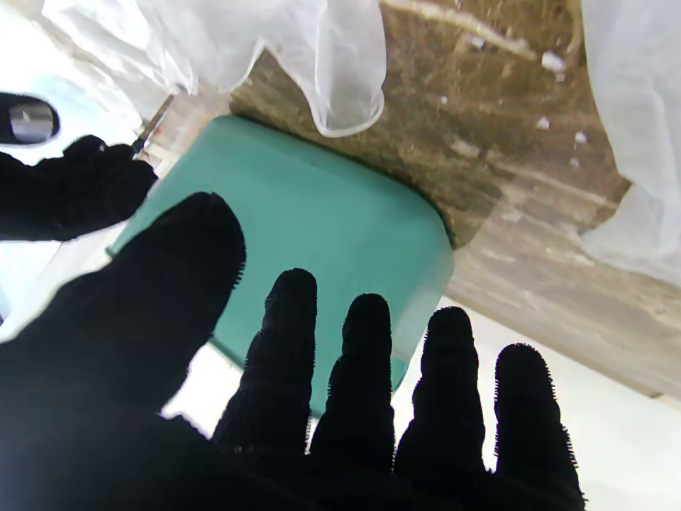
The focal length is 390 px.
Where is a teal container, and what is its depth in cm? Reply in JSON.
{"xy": [336, 222], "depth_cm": 24.1}
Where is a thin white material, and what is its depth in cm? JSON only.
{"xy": [679, 52], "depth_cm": 8.5}
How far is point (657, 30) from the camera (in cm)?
8.4
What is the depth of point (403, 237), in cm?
23.3
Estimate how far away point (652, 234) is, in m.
0.141
